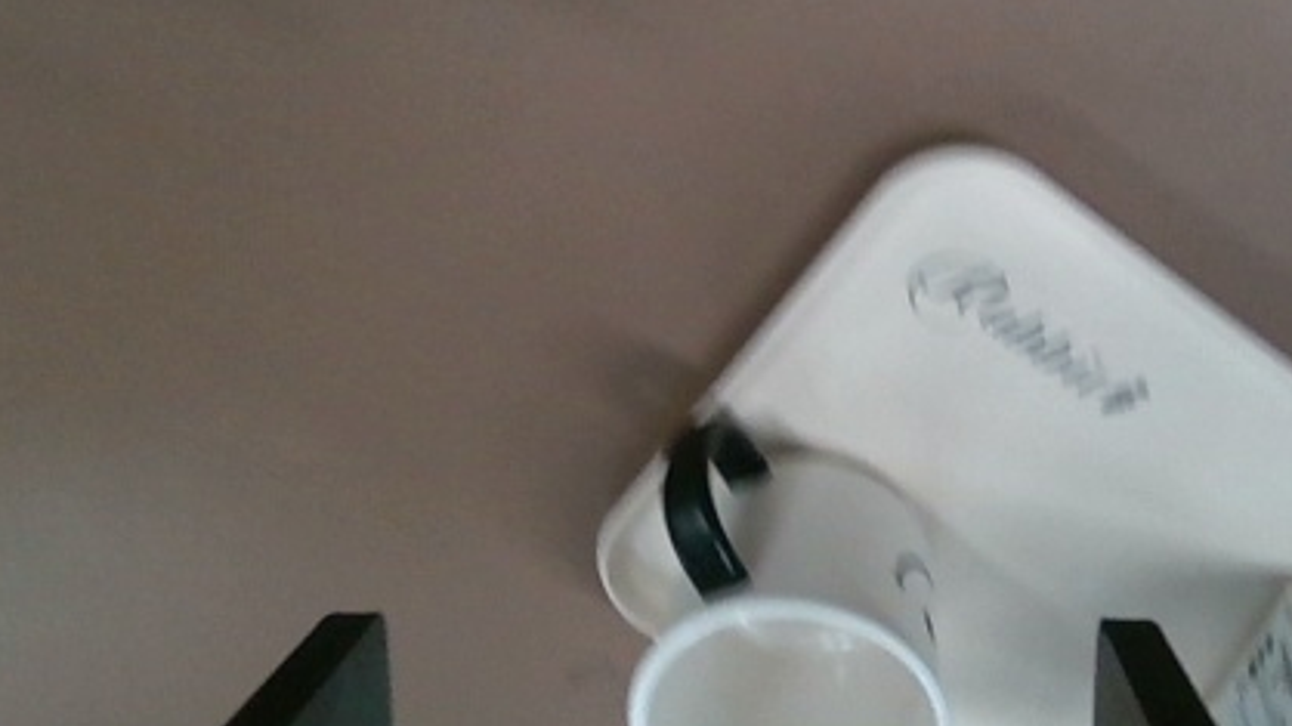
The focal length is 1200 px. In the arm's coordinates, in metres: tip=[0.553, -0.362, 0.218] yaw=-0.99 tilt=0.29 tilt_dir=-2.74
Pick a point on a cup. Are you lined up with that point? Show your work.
Cup: pixel (789, 724)
Spot straight below the gripper: (820, 161)
Error right in the picture ≈ -0.012 m
Error up in the picture ≈ -0.184 m
Picture right, in the arm's axes = (cos(yaw), sin(yaw)) = (cos(-0.99), sin(-0.99)) = (0.549, -0.836)
Picture up, in the arm's axes = (-sin(yaw), cos(yaw)) = (0.836, 0.549)
Move = error right × picture right + error up × picture up = -0.012 × (0.549, -0.836) + (-0.184) × (0.836, 0.549) = (-0.160, -0.091) m
New position = tip + move = (0.553, -0.362) + (-0.160, -0.091) = (0.393, -0.453) m
Distance to move = √((-0.160)² + (-0.091)²) = 0.184 m
Lined up (within 0.02 m)? 0.184 ≥ 0.02, so no
